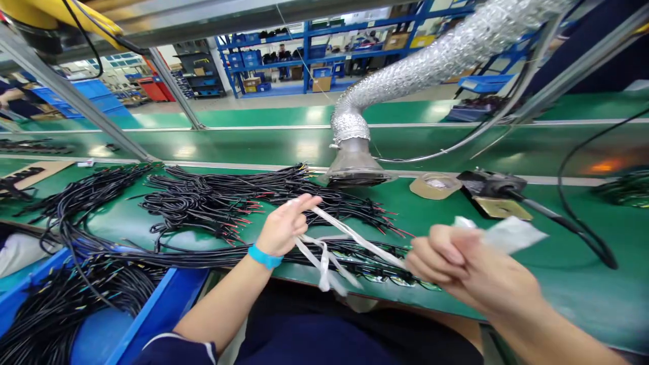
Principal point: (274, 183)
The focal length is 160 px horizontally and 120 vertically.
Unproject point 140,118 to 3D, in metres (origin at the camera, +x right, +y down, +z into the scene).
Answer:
(-4.870, -3.135, 5.818)

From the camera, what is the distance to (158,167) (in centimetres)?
68.2

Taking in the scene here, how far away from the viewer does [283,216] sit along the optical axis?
0.26m

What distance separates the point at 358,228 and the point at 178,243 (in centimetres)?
45.6

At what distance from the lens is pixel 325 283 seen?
21.9 centimetres

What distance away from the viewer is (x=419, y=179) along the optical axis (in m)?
0.43

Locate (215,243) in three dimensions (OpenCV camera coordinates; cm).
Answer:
(-16.5, 22.6, 44.8)

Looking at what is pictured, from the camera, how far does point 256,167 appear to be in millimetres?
724

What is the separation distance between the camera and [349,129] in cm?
40.2

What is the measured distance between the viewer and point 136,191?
1.905 feet

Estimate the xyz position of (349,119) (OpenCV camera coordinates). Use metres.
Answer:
(0.195, -0.219, 0.416)

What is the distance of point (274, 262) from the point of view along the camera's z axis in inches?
9.75

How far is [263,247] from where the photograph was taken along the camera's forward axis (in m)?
0.24
